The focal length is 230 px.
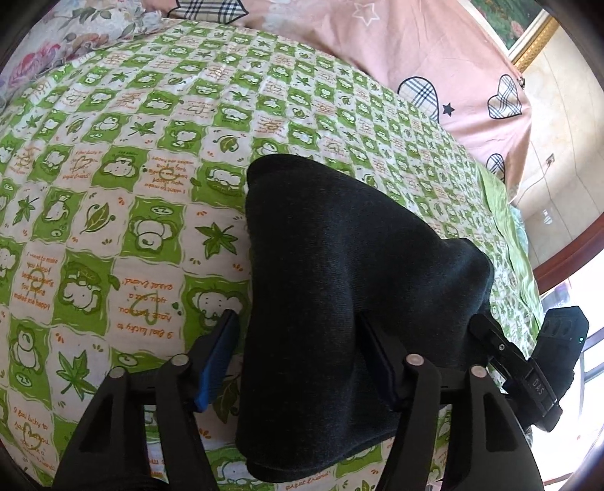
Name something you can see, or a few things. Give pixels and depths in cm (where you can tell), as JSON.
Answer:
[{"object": "black pants", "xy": [332, 272], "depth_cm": 9.6}, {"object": "pink quilt", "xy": [434, 57]}]

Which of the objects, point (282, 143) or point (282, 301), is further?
point (282, 143)

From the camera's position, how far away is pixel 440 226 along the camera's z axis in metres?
0.294

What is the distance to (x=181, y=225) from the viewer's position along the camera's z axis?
0.428 ft

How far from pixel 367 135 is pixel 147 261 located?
34.8 centimetres

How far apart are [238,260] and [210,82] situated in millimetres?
231

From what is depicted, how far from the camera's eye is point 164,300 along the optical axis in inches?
4.18

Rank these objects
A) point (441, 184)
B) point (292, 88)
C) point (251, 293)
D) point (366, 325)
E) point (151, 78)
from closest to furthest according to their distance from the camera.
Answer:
1. point (366, 325)
2. point (251, 293)
3. point (151, 78)
4. point (292, 88)
5. point (441, 184)

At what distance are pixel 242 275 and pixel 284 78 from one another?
30.3 cm

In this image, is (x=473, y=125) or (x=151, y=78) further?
(x=473, y=125)

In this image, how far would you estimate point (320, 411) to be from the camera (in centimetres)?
7.1

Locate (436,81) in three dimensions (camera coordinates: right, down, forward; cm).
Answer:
(35.8, -44.2, 39.3)

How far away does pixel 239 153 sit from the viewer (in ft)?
0.597

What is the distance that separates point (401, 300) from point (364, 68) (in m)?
0.511

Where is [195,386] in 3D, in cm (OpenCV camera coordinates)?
(-3.4, 4.4, 6.3)

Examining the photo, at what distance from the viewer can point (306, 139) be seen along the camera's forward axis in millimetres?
236

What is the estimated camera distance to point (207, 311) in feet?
0.377

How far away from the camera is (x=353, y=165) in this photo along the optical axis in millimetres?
249
